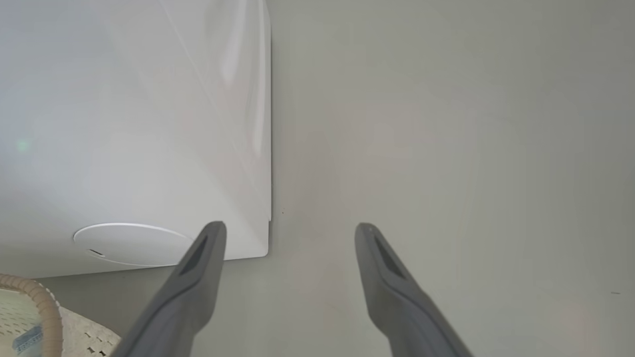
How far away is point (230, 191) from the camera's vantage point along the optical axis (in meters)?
0.23

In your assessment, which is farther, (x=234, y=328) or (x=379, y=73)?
(x=379, y=73)

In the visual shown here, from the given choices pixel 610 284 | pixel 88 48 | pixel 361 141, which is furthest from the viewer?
pixel 361 141

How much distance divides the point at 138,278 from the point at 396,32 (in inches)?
19.63

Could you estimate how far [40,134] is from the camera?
143 mm

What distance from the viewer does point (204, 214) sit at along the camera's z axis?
9.27 inches

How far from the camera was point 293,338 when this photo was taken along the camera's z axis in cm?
29.6

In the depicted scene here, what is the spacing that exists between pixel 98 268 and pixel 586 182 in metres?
0.51

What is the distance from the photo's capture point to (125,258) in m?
0.30

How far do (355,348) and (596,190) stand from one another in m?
0.28

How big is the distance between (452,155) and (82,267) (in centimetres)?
41.6

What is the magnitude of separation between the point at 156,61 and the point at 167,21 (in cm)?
2.7

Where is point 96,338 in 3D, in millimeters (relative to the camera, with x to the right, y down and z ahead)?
(-178, 130, 241)

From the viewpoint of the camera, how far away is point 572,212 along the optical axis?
335 millimetres

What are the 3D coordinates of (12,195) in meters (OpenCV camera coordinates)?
(-0.194, 0.011, 0.182)

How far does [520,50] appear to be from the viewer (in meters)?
0.47

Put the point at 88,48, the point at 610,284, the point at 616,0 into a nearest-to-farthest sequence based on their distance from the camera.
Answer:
the point at 88,48 → the point at 610,284 → the point at 616,0

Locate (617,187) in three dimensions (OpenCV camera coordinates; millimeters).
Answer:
(296, 9, 344)

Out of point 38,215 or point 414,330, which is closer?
point 414,330

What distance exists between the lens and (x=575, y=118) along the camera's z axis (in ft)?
1.29

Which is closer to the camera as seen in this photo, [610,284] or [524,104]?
[610,284]

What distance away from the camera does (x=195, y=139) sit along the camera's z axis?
17.8cm

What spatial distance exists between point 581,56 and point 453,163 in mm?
249
